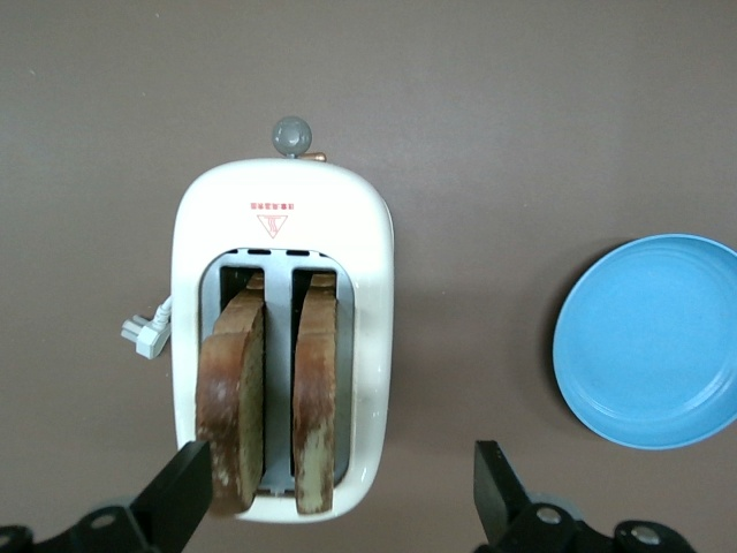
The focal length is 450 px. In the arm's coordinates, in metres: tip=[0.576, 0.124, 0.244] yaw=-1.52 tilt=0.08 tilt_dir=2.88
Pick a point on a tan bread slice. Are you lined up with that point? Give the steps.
Tan bread slice: at (313, 396)
Where the gripper would land: (358, 362)
Offset right in the picture ~ -0.017 m
Offset up in the picture ~ 0.006 m, ignoring height (the point only appears below the landing spot because of the viewpoint)
Picture right, in the arm's axes = (cos(yaw), sin(yaw)) = (cos(-1.52), sin(-1.52)) = (0.051, -0.999)
Picture up, in the arm's axes = (-sin(yaw), cos(yaw)) = (0.999, 0.051)
Move = offset right * picture right + offset up * picture up = -0.017 * (0.051, -0.999) + 0.006 * (0.999, 0.051) = (0.005, 0.017) m
Target = tip + move = (0.576, 0.124) + (0.005, 0.017) = (0.581, 0.141) m
Length of the move = sqrt(0.005**2 + 0.017**2) = 0.018 m
Lined up (within 0.02 m)? 0.018 < 0.02, so yes
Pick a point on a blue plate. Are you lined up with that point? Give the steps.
Blue plate: at (646, 339)
Where the gripper would land: (358, 362)
Offset right in the picture ~ 0.259 m
Offset up in the picture ~ -0.038 m, ignoring height (the point only appears above the landing spot because of the viewpoint)
Picture right, in the arm's axes = (cos(yaw), sin(yaw)) = (cos(-1.52), sin(-1.52)) = (0.051, -0.999)
Picture up, in the arm's axes = (-sin(yaw), cos(yaw)) = (0.999, 0.051)
Move = offset right * picture right + offset up * picture up = 0.259 * (0.051, -0.999) + (-0.038) * (0.999, 0.051) = (-0.025, -0.261) m
Target = tip + move = (0.576, 0.124) + (-0.025, -0.261) = (0.551, -0.137) m
Length of the move = sqrt((-0.025)**2 + (-0.261)**2) = 0.262 m
Lined up (within 0.02 m)? 0.262 >= 0.02, so no
